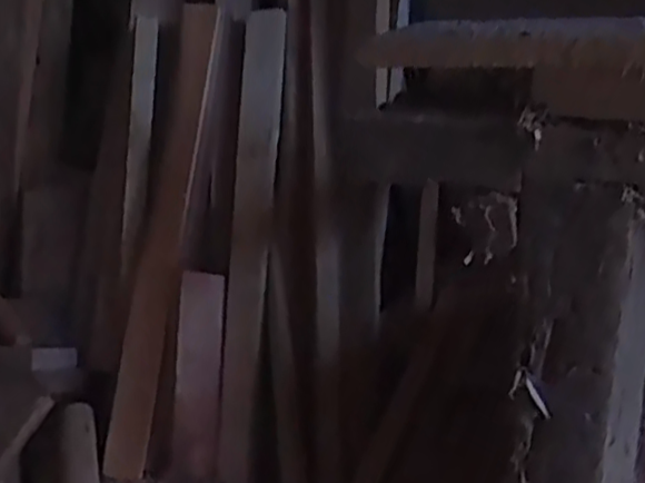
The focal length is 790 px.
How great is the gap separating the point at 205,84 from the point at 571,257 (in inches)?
25.36

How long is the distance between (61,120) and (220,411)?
22.69 inches

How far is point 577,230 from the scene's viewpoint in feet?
1.799

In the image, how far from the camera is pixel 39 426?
102.7cm

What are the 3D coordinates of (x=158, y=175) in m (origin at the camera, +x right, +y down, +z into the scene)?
(-0.223, -0.090, 1.083)

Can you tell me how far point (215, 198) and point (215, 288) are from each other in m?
0.123

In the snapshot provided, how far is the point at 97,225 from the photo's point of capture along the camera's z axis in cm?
117.6

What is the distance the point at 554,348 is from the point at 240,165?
576 millimetres

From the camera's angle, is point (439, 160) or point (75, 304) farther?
point (75, 304)

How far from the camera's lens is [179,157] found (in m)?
1.071

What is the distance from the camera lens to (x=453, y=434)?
0.930 metres

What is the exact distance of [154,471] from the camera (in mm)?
1030

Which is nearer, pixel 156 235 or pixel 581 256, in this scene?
pixel 581 256

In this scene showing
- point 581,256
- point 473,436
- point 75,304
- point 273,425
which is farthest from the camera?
point 75,304

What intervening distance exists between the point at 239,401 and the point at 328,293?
0.184 metres

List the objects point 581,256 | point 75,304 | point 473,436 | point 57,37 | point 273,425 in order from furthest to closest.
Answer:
point 57,37 → point 75,304 → point 273,425 → point 473,436 → point 581,256

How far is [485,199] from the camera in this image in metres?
0.582

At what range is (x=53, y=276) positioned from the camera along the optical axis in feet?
3.875

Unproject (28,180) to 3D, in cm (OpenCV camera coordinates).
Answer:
(-46.9, -9.7, 127.3)

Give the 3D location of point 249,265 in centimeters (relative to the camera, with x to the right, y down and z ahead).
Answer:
(-9.7, 3.2, 105.4)

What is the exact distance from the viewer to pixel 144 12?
3.652 ft

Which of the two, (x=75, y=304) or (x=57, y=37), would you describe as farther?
(x=57, y=37)

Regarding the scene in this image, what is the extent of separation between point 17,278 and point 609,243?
938 millimetres
